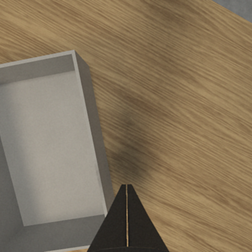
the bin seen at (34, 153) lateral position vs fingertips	left: 17 centimetres
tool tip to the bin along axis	14 centimetres
